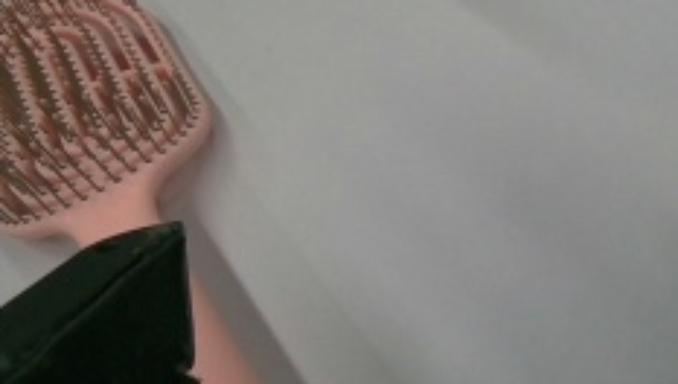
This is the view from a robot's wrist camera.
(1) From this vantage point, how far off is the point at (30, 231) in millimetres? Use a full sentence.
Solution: Looking through the camera, the point at (30, 231) is about 188 millimetres away.
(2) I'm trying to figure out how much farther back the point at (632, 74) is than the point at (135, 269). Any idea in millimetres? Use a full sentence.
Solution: Compared with the point at (135, 269), the point at (632, 74) is farther from the lens by 107 millimetres.
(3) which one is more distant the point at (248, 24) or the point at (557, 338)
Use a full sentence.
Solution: Looking at the point at (248, 24) and the point at (557, 338), the one further back is the point at (248, 24).
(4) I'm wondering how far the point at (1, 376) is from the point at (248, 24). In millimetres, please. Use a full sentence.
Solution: A string stretched from the point at (248, 24) to the point at (1, 376) would measure 201 millimetres.
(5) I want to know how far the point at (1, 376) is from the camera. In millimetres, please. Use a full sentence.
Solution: In camera coordinates, the point at (1, 376) has a depth of 60 millimetres.
